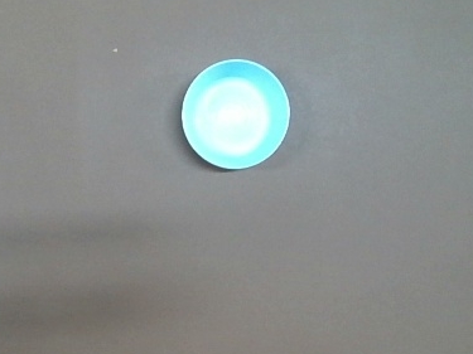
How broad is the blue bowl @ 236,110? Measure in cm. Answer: Around 12 cm.
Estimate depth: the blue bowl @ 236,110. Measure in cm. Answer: Around 58 cm.
